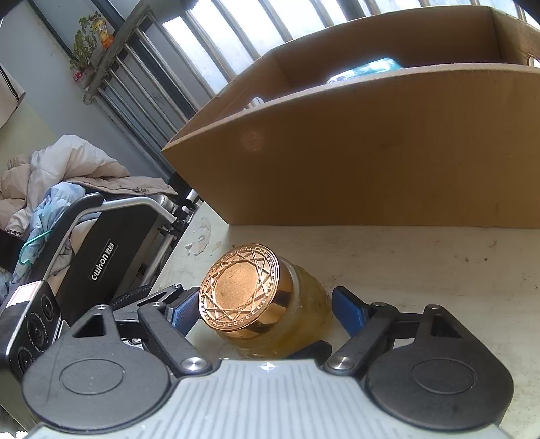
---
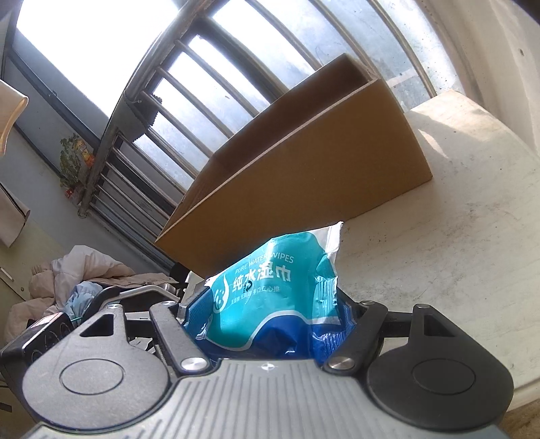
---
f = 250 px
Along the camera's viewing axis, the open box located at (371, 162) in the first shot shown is 13.9 cm out.
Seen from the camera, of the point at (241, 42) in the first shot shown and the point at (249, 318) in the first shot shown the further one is the point at (241, 42) in the first shot shown.
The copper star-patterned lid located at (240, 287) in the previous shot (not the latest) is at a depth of 12.3 cm.
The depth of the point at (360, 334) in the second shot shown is 7.0 cm.
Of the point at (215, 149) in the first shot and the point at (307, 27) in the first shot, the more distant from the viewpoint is the point at (307, 27) in the first shot.
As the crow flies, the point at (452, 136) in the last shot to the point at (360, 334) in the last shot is 28.5 cm.
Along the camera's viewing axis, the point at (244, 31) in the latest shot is 57.5 cm out.
